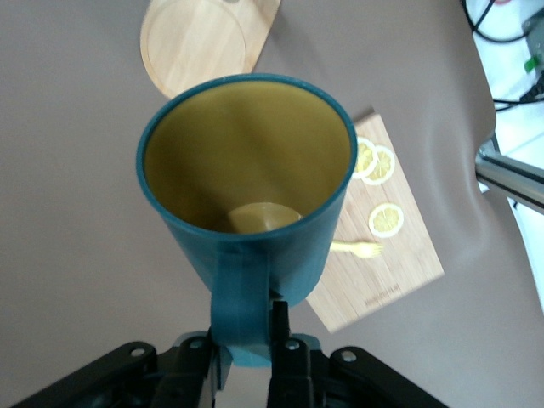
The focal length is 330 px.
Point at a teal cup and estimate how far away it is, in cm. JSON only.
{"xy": [246, 159], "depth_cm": 17.5}
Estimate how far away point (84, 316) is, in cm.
55.5
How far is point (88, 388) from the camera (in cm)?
9.3
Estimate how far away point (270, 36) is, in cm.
41.9
